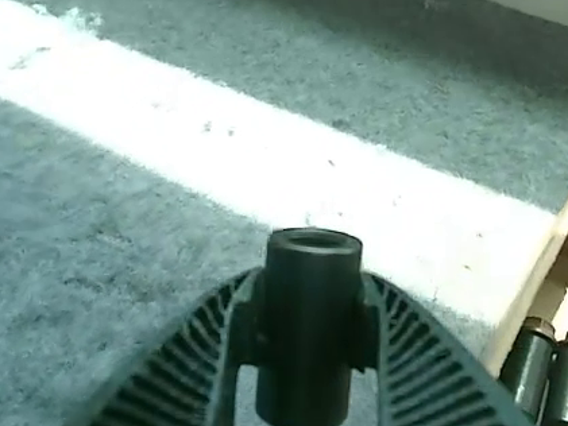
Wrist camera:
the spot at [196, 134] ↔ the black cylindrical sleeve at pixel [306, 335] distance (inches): 9.2
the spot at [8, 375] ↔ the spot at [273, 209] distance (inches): 5.2
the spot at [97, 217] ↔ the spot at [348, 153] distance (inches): 5.3
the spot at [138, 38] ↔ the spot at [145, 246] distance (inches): 6.1
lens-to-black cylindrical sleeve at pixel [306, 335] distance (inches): 4.7
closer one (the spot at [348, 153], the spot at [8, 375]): spot at [8, 375]
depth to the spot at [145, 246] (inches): 11.6
